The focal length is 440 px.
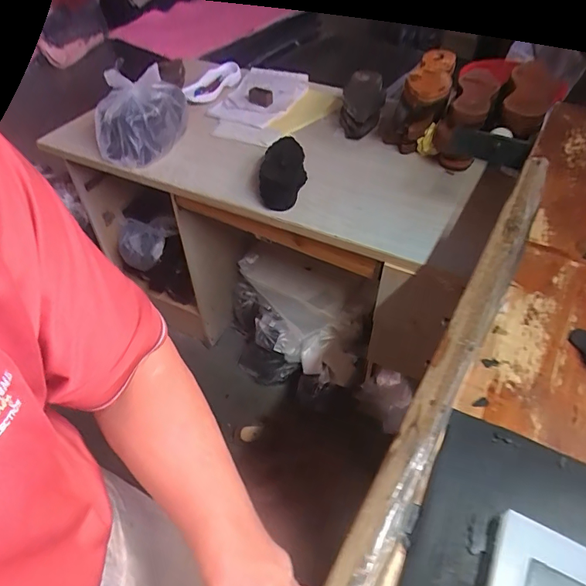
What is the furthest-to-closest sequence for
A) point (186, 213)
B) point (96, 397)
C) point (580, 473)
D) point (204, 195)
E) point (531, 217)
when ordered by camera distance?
point (186, 213) > point (204, 195) > point (531, 217) > point (580, 473) > point (96, 397)

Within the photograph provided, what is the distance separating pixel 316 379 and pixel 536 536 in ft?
3.32

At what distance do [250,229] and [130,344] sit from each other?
0.76 metres

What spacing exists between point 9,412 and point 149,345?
13.9cm

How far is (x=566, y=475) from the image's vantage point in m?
0.38

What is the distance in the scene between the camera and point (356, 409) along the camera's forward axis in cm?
130.4

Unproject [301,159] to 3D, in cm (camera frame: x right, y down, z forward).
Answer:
(2.0, -32.7, 108.8)

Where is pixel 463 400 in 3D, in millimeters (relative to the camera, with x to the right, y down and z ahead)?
(170, 107, 443)

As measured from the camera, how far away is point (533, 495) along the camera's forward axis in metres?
0.37

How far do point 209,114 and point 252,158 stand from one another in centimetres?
32.9

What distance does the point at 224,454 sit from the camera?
351 mm

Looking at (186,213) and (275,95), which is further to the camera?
(275,95)

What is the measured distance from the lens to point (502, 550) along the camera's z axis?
0.33m

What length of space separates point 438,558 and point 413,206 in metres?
0.88

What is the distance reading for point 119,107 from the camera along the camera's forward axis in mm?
1082

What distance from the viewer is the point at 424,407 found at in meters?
0.42

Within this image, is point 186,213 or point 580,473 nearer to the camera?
point 580,473

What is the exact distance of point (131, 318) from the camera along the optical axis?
34.8cm

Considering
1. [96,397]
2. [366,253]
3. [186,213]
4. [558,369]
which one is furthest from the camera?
[186,213]

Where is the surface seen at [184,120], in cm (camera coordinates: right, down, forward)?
(-29.2, -46.5, 119.2)

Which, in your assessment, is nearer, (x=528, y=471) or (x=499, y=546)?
(x=499, y=546)

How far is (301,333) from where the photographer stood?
131.2 cm

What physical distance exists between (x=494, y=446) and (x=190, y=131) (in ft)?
3.79
